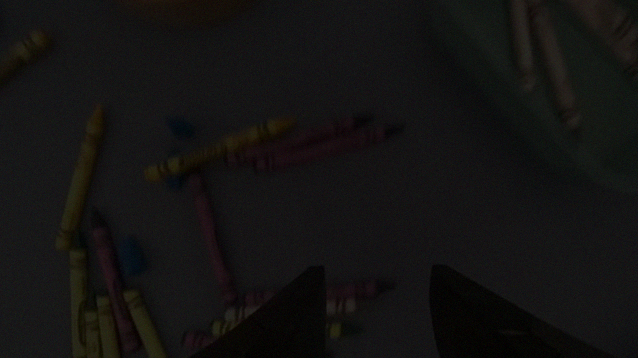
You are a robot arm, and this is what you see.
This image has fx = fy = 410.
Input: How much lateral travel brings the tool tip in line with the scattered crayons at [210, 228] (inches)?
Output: Looks like 3.6 inches left.
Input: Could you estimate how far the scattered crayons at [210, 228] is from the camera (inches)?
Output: That's 9.5 inches.
